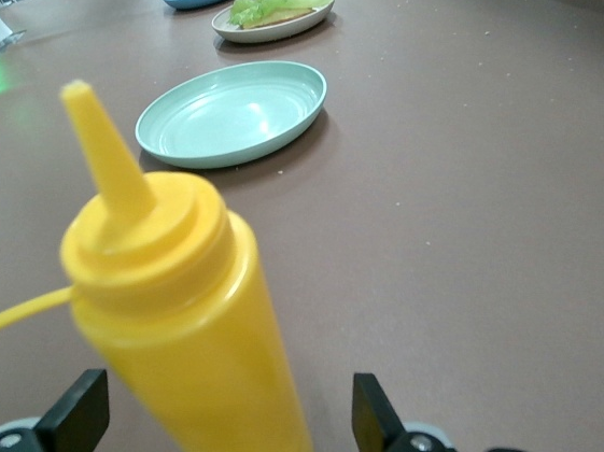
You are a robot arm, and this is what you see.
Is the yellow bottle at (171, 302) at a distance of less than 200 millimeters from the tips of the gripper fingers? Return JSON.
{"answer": true}
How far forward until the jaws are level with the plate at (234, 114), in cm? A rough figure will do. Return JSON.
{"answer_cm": 30}
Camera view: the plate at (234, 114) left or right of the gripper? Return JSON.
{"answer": "left"}
